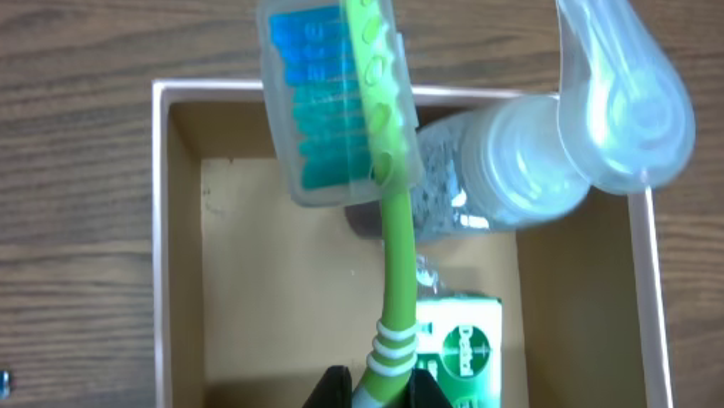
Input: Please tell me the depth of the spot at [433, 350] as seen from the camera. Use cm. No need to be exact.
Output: Somewhere near 23 cm.
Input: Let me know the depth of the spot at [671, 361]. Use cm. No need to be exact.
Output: 29 cm from the camera.
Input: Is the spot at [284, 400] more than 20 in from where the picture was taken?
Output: Nope
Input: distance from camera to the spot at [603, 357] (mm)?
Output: The depth is 205 mm.
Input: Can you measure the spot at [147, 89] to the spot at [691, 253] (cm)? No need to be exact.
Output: Around 36 cm, point to point.
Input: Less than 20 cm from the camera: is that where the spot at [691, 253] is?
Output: Nope
